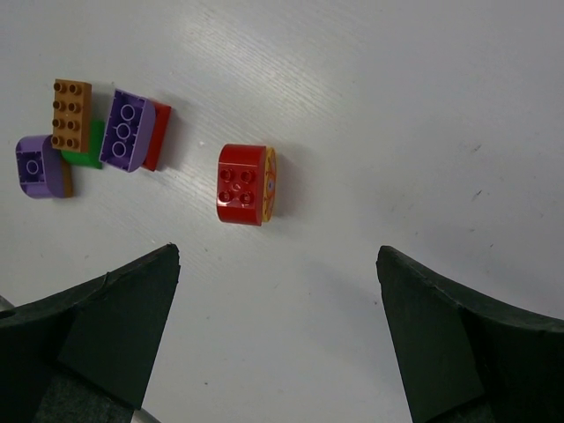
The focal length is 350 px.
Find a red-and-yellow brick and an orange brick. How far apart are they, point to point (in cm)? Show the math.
Red-and-yellow brick: pixel (245, 184), depth: about 25.5 cm
Orange brick: pixel (71, 114), depth: about 31.2 cm
Difference in the image plane: about 17.9 cm
Depth difference = 31.2 - 25.5 = 5.7 cm
Total distance = sqrt(difference in the image plane^2 + depth difference^2) = sqrt(17.9^2 + 5.7^2) = 18.8 cm
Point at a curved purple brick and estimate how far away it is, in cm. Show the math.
Pixel: (43, 166)
Edge pixels: (36, 136), (45, 198)
Apparent size = sqrt((45 - 36)^2 + (198 - 136)^2) = 63 px
Real size: about 5.9 cm
Distance = focal length * real size / apparent size = 350 * 5.9 / 63 = 32.8 cm
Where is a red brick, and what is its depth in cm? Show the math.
Pixel: (156, 134)
Edge pixels: (152, 170), (162, 104)
Apparent size = sqrt((162 - 152)^2 + (170 - 104)^2) = 67 px
Real size: about 6.1 cm
Distance = focal length * real size / apparent size = 350 * 6.1 / 67 = 31.9 cm
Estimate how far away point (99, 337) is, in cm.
8.9
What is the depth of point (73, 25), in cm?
33.1
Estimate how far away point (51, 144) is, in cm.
32.8
